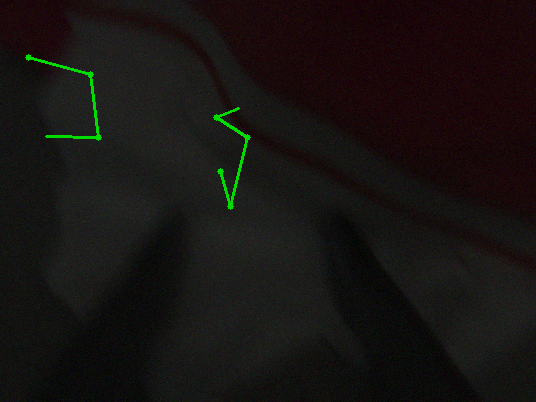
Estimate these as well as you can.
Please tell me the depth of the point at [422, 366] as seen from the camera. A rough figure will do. 6 cm
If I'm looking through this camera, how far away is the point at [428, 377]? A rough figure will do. 6 cm
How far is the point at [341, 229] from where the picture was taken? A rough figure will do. 10 cm
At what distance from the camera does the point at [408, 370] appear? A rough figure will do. 6 cm
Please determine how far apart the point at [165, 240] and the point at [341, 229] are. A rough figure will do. 5 cm
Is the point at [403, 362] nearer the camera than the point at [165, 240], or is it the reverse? the point at [403, 362]
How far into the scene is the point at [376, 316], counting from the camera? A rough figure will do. 7 cm
